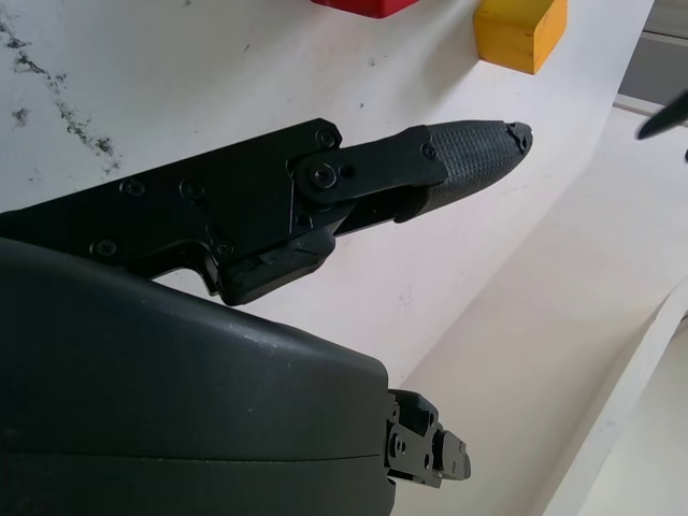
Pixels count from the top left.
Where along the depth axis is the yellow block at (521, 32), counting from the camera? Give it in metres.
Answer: 0.293 metres
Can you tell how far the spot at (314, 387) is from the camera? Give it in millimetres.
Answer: 80 millimetres
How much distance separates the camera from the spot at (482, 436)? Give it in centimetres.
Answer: 78.0 centimetres
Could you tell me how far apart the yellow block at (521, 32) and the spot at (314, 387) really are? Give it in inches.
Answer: 12.1 inches
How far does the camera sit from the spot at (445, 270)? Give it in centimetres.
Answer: 52.7 centimetres
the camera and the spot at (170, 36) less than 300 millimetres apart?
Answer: Yes
